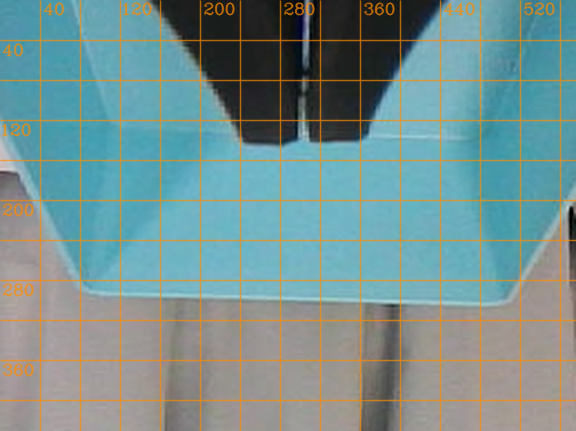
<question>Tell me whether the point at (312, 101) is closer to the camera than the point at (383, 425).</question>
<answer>Yep</answer>
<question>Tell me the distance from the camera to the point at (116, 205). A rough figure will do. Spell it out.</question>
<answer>Sixty centimetres</answer>
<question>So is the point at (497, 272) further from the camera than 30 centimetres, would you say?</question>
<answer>Yep</answer>
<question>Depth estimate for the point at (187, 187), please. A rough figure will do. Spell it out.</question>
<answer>Sixty-one centimetres</answer>
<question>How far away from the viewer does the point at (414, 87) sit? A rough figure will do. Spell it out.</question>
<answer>Fifty-eight centimetres</answer>
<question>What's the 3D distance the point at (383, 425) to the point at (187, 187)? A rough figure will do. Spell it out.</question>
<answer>Eighteen centimetres</answer>
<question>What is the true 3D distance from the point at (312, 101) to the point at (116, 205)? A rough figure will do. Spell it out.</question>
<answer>Fifty-one centimetres</answer>
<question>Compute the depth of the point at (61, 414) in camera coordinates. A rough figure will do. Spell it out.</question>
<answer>Fifty-nine centimetres</answer>
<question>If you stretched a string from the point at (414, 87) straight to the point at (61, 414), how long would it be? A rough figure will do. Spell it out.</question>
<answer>Twenty-six centimetres</answer>
